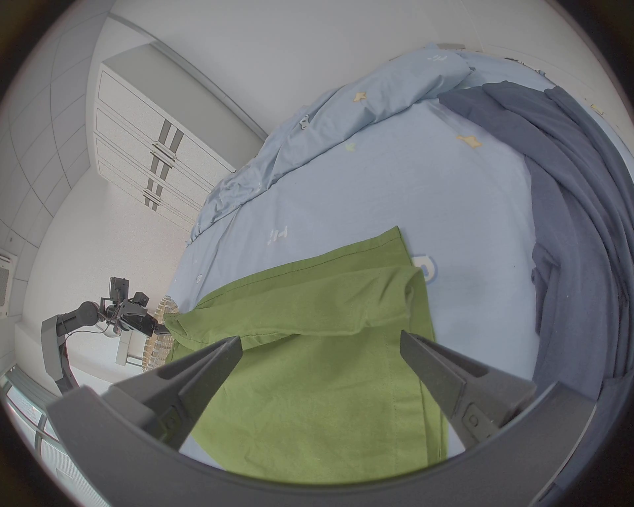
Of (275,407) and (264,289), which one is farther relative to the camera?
(264,289)

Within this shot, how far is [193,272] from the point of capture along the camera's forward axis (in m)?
0.61

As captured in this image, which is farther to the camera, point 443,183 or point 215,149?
point 215,149

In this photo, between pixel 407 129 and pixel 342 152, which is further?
pixel 342 152

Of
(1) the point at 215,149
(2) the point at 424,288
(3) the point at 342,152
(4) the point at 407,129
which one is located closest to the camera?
(2) the point at 424,288

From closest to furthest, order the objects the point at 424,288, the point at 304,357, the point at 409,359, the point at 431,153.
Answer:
the point at 409,359
the point at 424,288
the point at 304,357
the point at 431,153

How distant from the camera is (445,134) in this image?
0.569 feet

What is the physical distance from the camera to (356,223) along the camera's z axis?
20.6cm

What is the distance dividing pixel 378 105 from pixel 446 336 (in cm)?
41.5

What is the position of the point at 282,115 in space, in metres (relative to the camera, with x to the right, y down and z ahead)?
(-0.277, -1.132, 1.146)

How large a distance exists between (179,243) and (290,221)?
282.9 cm

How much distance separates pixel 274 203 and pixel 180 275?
80.2cm

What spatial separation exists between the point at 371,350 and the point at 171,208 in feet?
7.70

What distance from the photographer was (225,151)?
1036 millimetres

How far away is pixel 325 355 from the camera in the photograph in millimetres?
137

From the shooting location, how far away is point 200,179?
1.20 metres

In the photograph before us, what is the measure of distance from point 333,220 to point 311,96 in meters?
1.35

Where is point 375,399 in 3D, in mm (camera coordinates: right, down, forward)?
(45, 110, 101)

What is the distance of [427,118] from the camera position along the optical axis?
0.692 feet

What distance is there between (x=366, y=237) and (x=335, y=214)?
0.227 ft

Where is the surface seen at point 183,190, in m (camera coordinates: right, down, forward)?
(-1.276, -0.610, 1.327)

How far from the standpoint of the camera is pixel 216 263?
455mm

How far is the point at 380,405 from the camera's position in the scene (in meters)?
0.10
